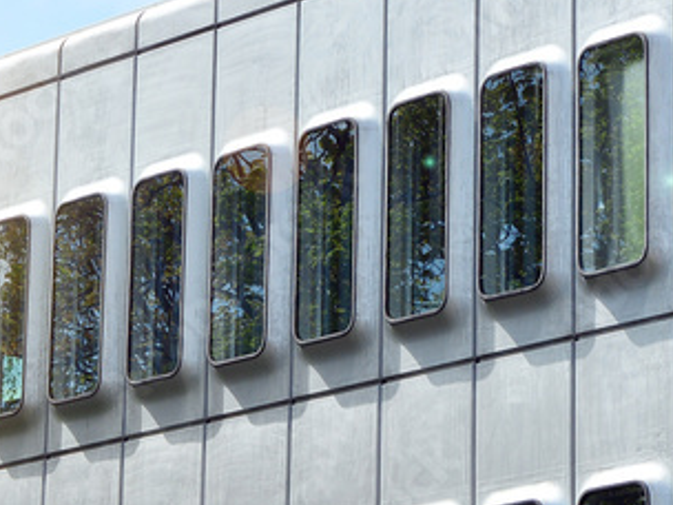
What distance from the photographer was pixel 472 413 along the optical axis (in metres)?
26.5

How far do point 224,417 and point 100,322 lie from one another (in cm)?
232

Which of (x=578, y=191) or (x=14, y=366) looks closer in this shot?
(x=578, y=191)

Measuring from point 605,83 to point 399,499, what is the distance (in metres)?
4.54

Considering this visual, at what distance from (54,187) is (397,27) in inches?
210

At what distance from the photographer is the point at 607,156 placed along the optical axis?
25831mm

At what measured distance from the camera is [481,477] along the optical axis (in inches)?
1037

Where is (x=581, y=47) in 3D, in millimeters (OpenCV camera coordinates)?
(2320, -1942, 26243)

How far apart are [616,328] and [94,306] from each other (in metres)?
7.50

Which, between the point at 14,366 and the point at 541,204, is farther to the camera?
the point at 14,366

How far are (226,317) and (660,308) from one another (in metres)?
5.89

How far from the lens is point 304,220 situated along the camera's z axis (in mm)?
28723

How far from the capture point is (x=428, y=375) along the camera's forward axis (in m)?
27.1

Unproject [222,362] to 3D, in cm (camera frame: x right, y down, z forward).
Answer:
(-119, 114, 2916)

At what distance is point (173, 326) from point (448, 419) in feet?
14.0

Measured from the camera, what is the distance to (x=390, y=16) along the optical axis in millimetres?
28280

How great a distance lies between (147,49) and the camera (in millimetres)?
30979

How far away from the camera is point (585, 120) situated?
26077mm

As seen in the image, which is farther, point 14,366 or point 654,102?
point 14,366

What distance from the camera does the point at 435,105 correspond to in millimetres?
27528

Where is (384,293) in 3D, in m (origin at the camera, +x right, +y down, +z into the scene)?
(0.47, 0.41, 27.67)
